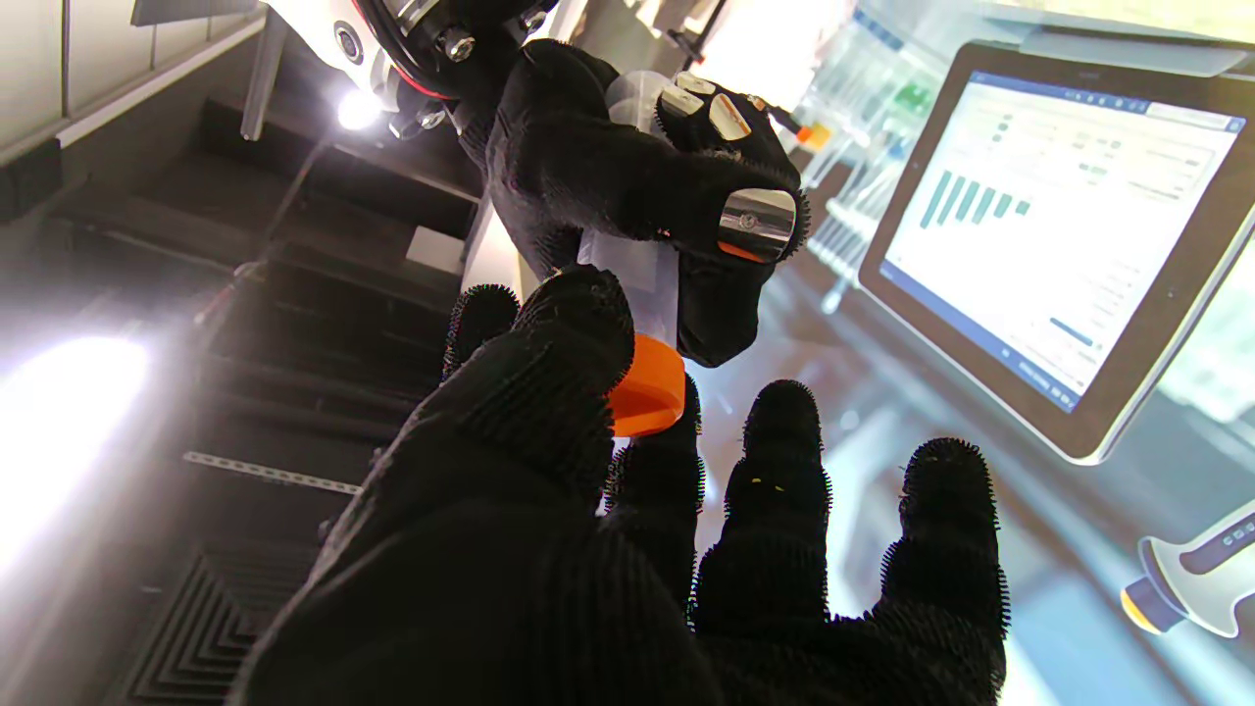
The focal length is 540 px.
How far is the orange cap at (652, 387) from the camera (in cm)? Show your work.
Real size ≈ 2.6 cm
Edge pixels: (630, 437), (670, 348)
Apparent size = √((670 - 630)² + (437 - 348)²) = 98 px
Distance from the camera = focal length × real size / apparent size = 540 × 2.6 / 98 = 14.3 cm
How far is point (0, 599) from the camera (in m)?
1.656
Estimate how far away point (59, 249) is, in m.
2.950
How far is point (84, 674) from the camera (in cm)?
159.9
